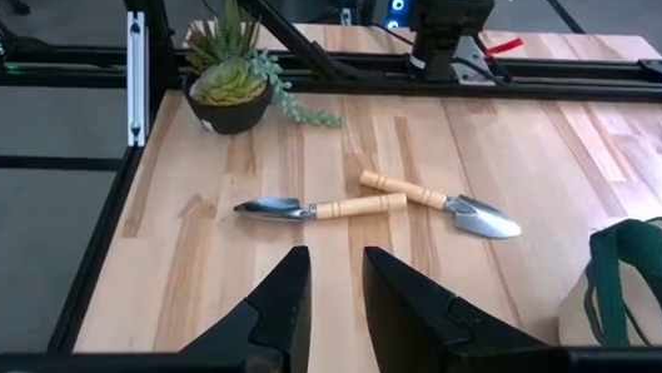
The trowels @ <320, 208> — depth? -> 0.412m
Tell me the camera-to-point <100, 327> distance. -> 0.322m
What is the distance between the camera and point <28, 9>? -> 2.226m
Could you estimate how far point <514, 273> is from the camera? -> 0.394m
